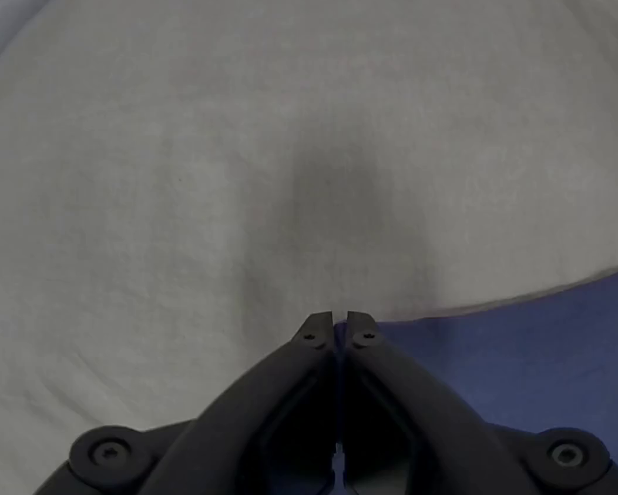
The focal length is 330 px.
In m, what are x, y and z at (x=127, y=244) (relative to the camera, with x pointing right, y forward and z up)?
(-0.103, 0.175, -0.003)

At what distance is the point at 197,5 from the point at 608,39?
386 millimetres

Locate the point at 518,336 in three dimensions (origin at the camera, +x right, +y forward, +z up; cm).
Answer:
(8.8, 12.5, -4.3)

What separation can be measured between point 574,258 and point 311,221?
0.427 ft

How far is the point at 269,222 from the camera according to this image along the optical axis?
163mm

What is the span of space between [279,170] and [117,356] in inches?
5.20

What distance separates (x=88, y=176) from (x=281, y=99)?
0.480ft

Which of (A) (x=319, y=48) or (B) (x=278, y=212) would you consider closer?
(B) (x=278, y=212)

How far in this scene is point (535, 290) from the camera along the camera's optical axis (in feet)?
0.417

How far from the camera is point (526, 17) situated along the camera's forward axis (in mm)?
179

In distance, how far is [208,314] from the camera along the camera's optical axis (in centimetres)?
15.3

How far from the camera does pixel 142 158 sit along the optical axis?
0.636ft

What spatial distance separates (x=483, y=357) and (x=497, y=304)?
24 mm

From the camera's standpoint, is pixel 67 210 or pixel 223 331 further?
pixel 67 210

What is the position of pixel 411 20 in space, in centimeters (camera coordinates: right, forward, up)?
(7.4, 19.5, 16.2)

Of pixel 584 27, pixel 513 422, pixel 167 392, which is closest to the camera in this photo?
pixel 513 422

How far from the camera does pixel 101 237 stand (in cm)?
18.0

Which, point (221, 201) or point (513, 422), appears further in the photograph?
point (221, 201)

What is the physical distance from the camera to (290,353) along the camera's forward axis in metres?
0.093

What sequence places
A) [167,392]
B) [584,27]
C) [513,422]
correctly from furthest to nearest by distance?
[584,27] → [167,392] → [513,422]

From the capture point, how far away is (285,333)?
0.145 m

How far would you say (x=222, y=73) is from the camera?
8.16 inches

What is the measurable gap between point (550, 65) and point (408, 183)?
143 millimetres
